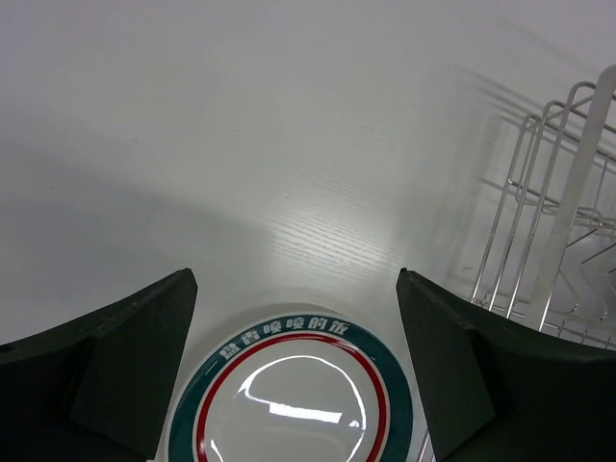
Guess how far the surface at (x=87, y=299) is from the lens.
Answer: From where the picture was taken, the surface at (x=87, y=299) is about 26.7 centimeters away.
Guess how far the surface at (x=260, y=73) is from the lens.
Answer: From where the picture was taken, the surface at (x=260, y=73) is about 29.0 centimeters away.
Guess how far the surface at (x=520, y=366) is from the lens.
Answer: From where the picture was taken, the surface at (x=520, y=366) is about 6.3 centimeters away.
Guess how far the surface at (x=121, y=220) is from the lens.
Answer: From where the picture was taken, the surface at (x=121, y=220) is about 27.0 centimeters away.
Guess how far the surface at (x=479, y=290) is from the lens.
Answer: From where the picture was taken, the surface at (x=479, y=290) is about 34.7 centimeters away.
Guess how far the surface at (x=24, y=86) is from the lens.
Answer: From where the picture was taken, the surface at (x=24, y=86) is about 25.2 centimeters away.
